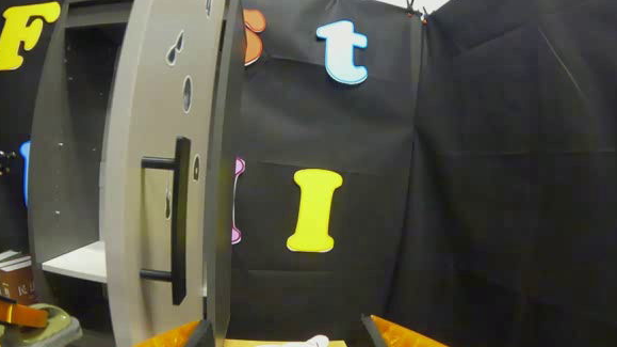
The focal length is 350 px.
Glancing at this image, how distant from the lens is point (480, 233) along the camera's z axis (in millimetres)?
822

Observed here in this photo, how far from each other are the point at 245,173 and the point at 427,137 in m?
0.613

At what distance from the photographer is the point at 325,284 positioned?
1101 mm

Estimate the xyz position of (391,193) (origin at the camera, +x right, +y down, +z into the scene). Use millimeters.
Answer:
(286, 79, 1149)

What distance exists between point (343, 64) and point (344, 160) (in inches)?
14.63

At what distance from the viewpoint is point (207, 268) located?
0.541 metres

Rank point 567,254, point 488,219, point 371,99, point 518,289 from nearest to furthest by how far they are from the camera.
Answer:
point 567,254 → point 518,289 → point 488,219 → point 371,99

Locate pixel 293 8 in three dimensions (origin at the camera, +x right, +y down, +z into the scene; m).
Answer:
(-0.044, -0.664, 1.088)

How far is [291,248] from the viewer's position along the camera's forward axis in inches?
41.91

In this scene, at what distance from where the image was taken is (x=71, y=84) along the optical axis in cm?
57.3

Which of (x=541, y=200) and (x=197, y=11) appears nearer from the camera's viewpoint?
(x=197, y=11)

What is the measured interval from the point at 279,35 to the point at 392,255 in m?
0.940

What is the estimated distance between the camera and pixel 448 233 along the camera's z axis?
960 mm

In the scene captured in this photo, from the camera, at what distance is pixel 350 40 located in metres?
1.123

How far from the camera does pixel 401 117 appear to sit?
1.162 metres

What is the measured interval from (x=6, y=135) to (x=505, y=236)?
1496mm

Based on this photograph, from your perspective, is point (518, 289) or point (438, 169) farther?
point (438, 169)
